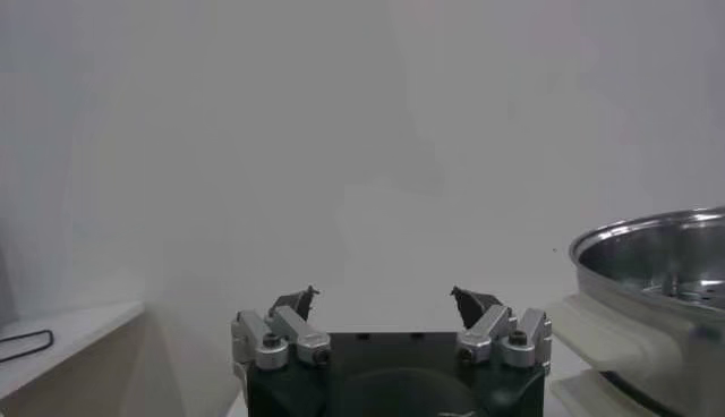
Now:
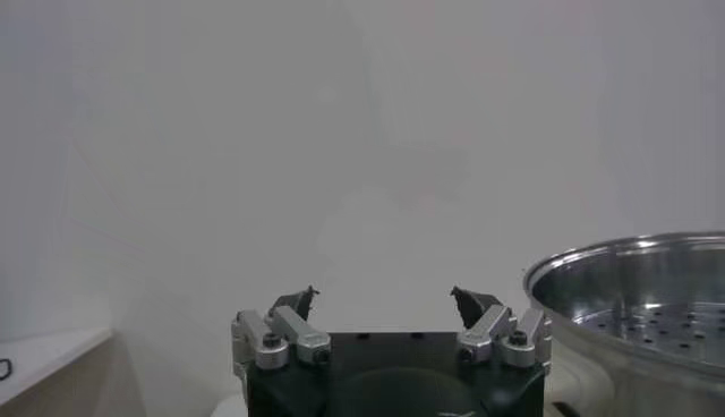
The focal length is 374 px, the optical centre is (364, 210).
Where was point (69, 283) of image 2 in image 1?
[103, 258]
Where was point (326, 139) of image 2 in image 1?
[355, 115]
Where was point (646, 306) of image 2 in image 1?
[701, 282]
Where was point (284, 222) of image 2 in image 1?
[312, 199]
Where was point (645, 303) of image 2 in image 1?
[699, 279]
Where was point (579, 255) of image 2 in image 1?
[628, 228]
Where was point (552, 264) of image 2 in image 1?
[599, 236]
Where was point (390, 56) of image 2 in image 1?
[421, 27]
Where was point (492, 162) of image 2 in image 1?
[526, 138]
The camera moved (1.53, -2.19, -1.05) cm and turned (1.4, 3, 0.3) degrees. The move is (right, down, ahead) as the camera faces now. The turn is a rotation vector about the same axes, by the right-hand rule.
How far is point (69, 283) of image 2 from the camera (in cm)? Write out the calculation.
In image 1: (103, 258)
Lens distortion: small
Without the rotation = (103, 258) rotated by (-1.4, -3, -0.3) degrees = (72, 271)
Parallax in y = 271 - 283 = -12 px
Pixels from centre = 271 - 210 = 61 px
Depth = (focal length × move down - pixels from centre × move ahead) / parallax = (374 × (-2.19) - 61 × (-1.05)) / (-12) = (-819.06 - (-64.05)) / (-12) = -755.01 / (-12) = 62.9 cm
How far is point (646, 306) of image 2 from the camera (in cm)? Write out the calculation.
In image 1: (701, 282)
Lens distortion: small
Without the rotation = (701, 282) rotated by (-1.4, -3, -0.3) degrees = (669, 286)
Parallax in x = 669 - 646 = 23 px
Pixels from centre = 669 - 364 = 305 px
Depth = (focal length × move right - pixels from centre × move ahead) / parallax = (374 × 1.53 - 305 × (-1.05)) / 23 = (572.22 - (-320.25)) / 23 = 892.47 / 23 = 38.8 cm
